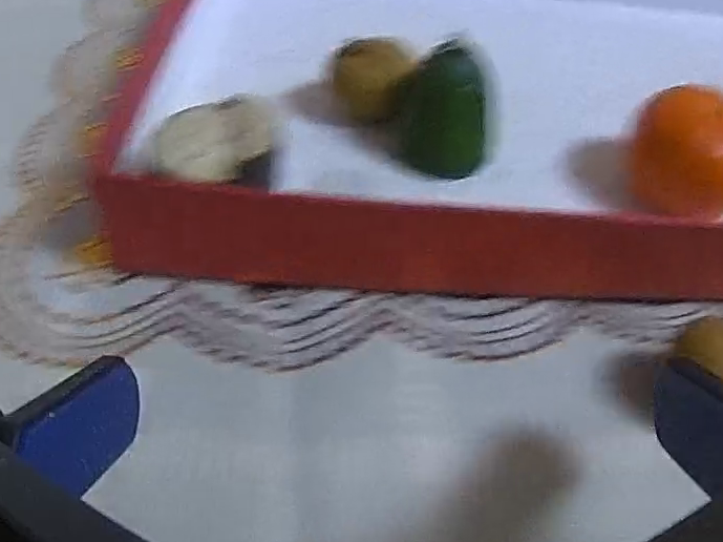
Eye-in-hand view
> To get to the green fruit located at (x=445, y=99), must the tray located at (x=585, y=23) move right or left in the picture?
left
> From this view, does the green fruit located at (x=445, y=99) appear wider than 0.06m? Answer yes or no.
No
